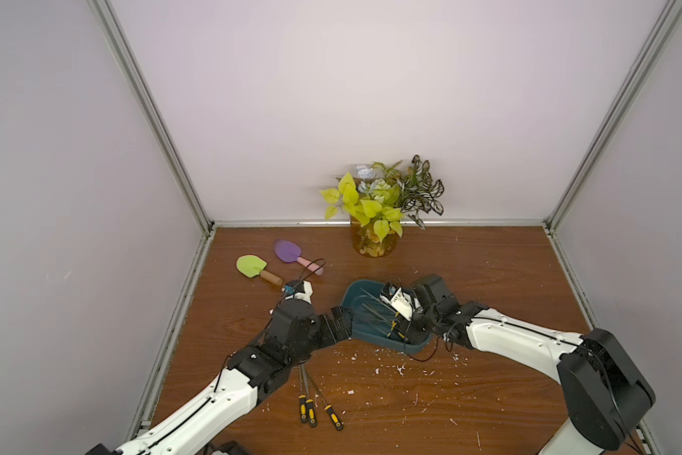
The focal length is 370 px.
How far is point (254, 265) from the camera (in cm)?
112.8
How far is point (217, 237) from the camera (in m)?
1.234
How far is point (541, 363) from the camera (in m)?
0.525
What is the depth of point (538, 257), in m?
1.180
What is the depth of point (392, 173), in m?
1.068
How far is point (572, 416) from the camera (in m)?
0.494
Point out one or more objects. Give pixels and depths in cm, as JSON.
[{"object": "green toy shovel", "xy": [252, 267], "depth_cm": 112.6}, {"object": "amber vase with plants", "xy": [379, 196], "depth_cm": 103.8}]
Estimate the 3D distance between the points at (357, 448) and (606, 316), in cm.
80.8
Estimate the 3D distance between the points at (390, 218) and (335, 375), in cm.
42.5
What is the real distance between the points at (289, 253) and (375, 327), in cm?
37.9
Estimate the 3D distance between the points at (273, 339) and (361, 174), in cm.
53.0
